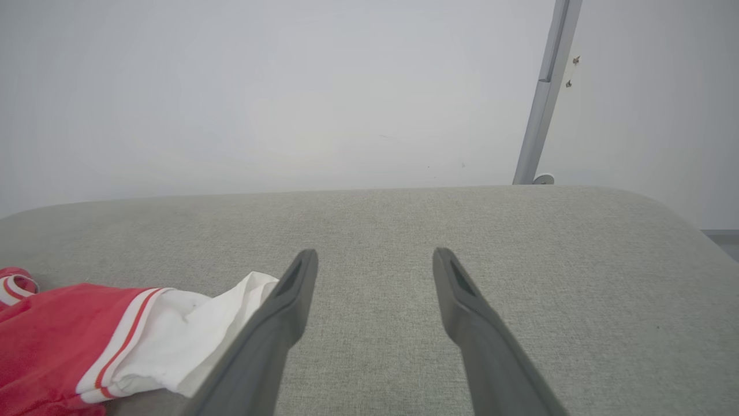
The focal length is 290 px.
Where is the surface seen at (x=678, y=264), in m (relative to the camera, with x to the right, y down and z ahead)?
(0.298, 0.055, 0.258)

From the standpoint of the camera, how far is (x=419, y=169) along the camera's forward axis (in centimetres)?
54.9

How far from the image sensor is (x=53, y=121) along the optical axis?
520mm

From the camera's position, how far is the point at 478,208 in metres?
0.35

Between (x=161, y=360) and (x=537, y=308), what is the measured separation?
268 millimetres

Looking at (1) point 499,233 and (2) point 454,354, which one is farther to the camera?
(1) point 499,233

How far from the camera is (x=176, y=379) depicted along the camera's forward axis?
16.2 centimetres

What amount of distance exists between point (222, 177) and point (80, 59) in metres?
0.30

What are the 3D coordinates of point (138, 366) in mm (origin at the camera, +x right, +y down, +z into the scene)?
(-137, 95, 164)

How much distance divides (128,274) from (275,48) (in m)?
0.37

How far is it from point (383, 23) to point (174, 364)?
465 mm

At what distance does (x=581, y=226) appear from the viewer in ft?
1.02

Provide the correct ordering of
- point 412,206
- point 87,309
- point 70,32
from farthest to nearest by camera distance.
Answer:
point 70,32 > point 412,206 > point 87,309

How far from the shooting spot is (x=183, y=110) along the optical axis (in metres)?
0.50

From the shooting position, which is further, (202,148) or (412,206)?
(202,148)

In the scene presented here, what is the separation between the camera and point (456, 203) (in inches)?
14.20

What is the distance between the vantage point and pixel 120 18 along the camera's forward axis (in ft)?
1.38

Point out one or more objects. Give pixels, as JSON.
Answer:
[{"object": "grey metal post", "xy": [540, 98]}]
